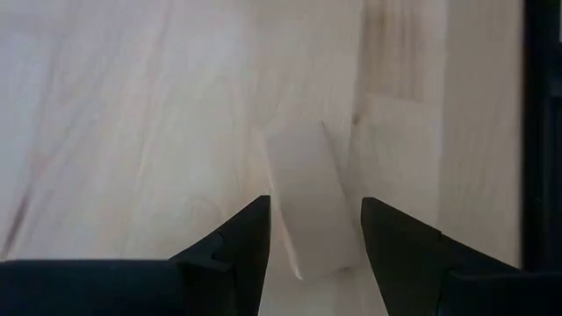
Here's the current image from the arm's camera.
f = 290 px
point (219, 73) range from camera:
13.3 centimeters
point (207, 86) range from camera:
13.2 centimeters
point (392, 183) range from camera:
13.7 centimeters
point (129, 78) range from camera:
12.8 centimeters
